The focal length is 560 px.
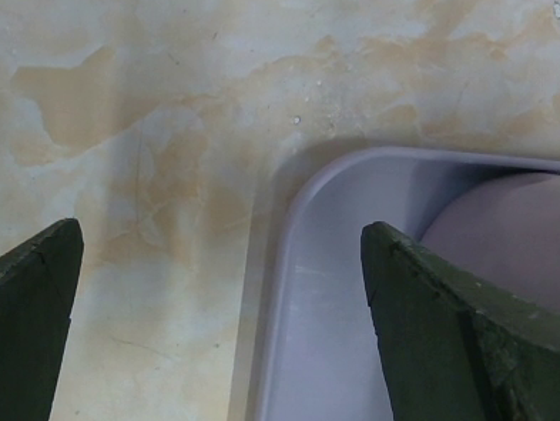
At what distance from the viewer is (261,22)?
0.566 feet

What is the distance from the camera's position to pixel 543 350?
71 mm

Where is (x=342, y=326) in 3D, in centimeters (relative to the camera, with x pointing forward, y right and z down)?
(20.3, 2.1, 4.0)

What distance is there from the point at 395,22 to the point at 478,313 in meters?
0.12

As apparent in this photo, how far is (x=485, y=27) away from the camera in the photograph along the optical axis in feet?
0.64

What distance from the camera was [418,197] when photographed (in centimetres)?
20.0

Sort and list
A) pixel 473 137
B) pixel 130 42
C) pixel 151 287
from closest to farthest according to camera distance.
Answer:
pixel 130 42 < pixel 151 287 < pixel 473 137

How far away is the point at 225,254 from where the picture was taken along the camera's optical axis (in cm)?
18.7

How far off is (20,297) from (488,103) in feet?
0.55

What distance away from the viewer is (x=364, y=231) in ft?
0.51

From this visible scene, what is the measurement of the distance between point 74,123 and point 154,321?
0.07 metres

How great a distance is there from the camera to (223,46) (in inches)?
6.72

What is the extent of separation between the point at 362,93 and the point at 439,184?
4.2cm

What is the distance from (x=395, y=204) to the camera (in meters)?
0.20

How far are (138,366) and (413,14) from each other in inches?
5.88

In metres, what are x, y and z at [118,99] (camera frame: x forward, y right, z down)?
(0.165, -0.050, -0.034)

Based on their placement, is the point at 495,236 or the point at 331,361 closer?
the point at 495,236

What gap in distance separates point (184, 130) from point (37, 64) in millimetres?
49

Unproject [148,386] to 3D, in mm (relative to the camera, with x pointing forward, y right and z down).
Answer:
(191, -45, 60)

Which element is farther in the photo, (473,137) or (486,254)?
(473,137)

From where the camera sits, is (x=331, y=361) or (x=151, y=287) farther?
(x=331, y=361)

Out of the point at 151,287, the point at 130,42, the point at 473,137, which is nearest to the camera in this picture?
the point at 130,42

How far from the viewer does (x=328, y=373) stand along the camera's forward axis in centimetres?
20.6
